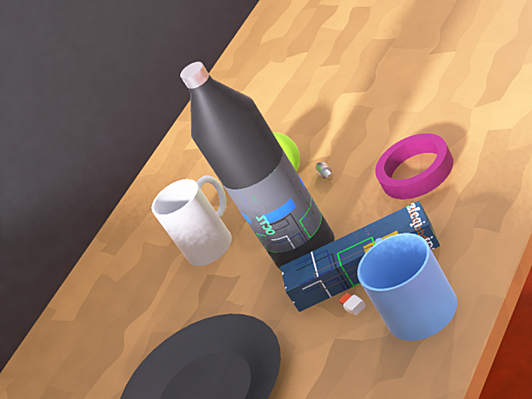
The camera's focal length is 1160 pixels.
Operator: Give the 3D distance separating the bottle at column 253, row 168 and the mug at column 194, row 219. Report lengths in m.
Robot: 0.20m.
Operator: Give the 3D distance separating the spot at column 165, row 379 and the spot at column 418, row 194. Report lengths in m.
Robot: 0.40m.
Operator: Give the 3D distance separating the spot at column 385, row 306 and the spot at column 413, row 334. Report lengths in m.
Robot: 0.05m.
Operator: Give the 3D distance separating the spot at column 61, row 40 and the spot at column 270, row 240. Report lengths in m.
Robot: 0.63m.
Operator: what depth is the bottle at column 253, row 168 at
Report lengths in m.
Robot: 1.42m.
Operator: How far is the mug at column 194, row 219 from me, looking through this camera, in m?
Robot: 1.58m.
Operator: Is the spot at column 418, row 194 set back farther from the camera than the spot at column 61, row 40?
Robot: Nope.
